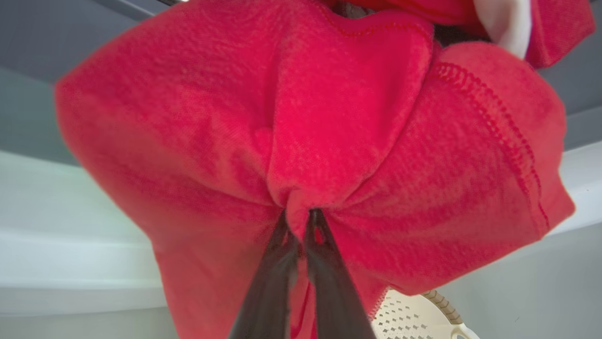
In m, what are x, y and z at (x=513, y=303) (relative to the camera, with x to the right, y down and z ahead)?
(0.350, 0.222, 0.381)

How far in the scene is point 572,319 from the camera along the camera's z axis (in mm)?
384

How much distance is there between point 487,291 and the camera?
0.38 meters

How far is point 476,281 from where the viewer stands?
388 mm

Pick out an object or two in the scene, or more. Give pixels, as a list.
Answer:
- red cloth (340,117)

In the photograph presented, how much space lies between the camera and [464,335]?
224mm

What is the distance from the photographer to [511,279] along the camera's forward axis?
40.2 centimetres

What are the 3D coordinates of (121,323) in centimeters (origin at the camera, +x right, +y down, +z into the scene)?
(-21.1, 18.1, 28.6)

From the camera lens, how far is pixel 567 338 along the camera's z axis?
366 millimetres

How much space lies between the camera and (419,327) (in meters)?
0.25

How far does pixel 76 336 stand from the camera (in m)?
0.27
